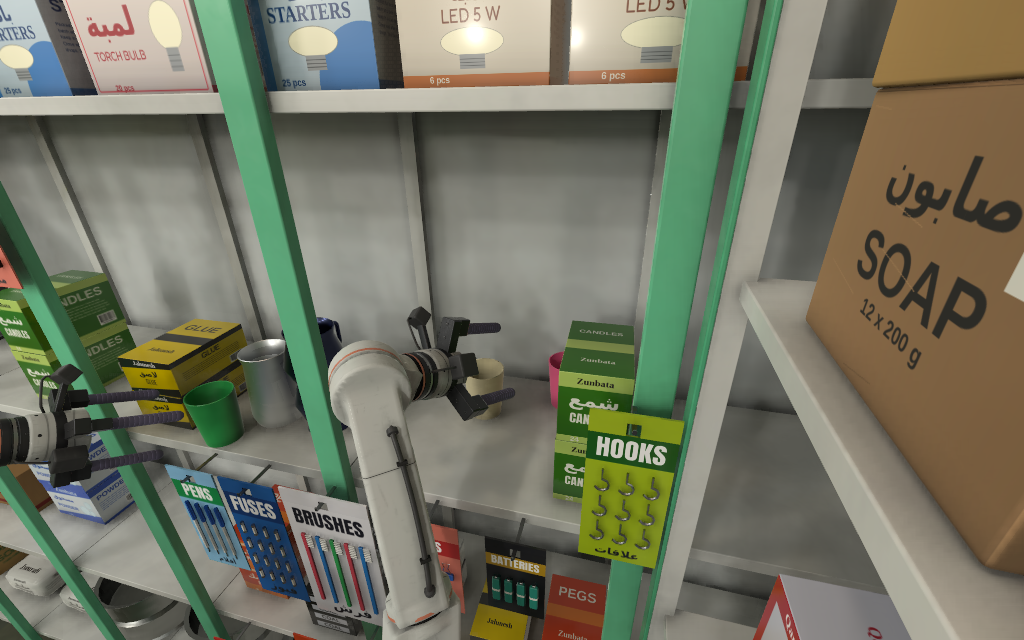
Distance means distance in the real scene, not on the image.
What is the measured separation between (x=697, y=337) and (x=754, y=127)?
0.598m

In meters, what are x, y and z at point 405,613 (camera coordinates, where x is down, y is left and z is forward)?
(0.317, 0.115, 0.475)

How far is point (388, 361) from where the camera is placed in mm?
491

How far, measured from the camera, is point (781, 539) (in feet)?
2.067

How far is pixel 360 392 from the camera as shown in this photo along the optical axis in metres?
0.478

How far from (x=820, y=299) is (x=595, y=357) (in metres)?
0.347

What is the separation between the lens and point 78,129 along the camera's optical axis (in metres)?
1.046

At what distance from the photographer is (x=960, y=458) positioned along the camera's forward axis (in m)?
0.163

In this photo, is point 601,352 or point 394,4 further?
point 601,352

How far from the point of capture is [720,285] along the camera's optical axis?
39.9cm

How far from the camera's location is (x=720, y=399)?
45.0cm

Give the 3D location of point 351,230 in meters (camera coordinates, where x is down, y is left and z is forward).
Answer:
(-0.199, 0.356, 0.976)

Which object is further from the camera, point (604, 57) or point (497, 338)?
point (497, 338)

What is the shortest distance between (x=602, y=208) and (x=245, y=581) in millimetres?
1282

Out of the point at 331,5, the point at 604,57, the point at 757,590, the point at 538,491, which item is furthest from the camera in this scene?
the point at 757,590

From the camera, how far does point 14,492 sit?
3.524 feet

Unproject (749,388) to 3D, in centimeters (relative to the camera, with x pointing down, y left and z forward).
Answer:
(14.0, -48.5, 89.8)

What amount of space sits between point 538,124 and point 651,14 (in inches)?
16.07

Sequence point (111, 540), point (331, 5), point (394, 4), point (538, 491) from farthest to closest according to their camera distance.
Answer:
1. point (111, 540)
2. point (538, 491)
3. point (394, 4)
4. point (331, 5)

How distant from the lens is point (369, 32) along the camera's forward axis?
45.3 cm

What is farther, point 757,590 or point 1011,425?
point 757,590

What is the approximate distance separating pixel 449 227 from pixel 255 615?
1072 millimetres

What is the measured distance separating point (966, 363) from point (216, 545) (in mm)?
1083
